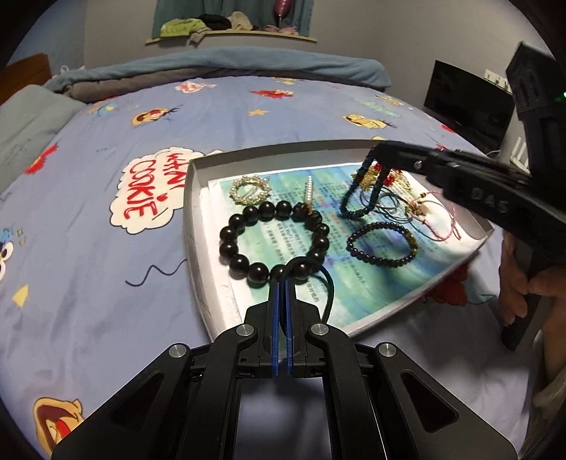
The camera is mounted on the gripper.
The camera is separated from point 250,157 by 21.7 centimeters.
The actual distance between point 100,223 and point 278,381 is close to 20.9 centimeters.
The distance from point 417,151 to point 250,157 is 16.1 centimeters.
Of point 179,83 and point 417,151, the one sitting further away is point 179,83.
Along the camera's viewing axis, point 100,223 is 16.0 centimeters out.
Point 453,225 lies at roughly 20.8 centimeters from the camera.
The range from the camera to point 278,381 is 10.5 centimeters.
